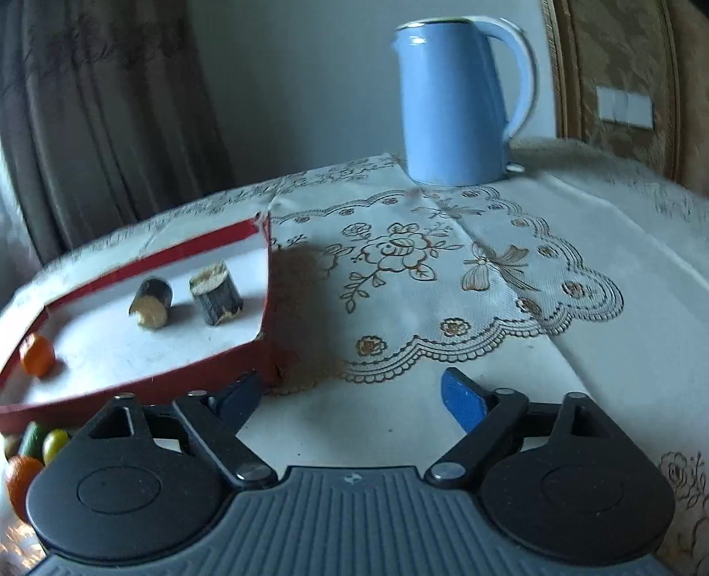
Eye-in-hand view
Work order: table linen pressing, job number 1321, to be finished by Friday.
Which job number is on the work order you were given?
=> The job number on the work order is 1321.
Depth-wise, which is further back, the blue kettle located at 457,102 or the spot at 557,90? Tell me briefly.
=> It would be the spot at 557,90.
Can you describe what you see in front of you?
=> My gripper is over a table with a pale, floral-patterned cloth, where a shallow red-and-white box holds two short dark cylindrical pieces and a small orange object, with more small fruit-like items nearby and a blue jug at the back.
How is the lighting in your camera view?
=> Rather dim, soft light
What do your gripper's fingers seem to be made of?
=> Dark plastic or rubber
